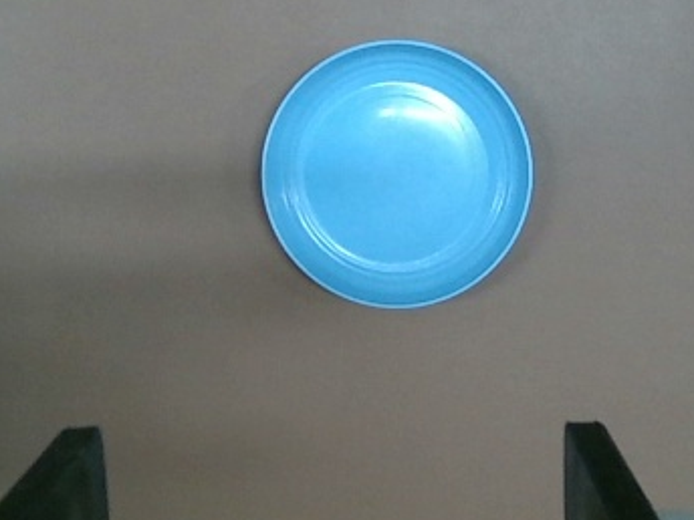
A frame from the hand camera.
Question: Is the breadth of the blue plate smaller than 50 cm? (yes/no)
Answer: Yes.

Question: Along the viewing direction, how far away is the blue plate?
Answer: 58.6 cm.

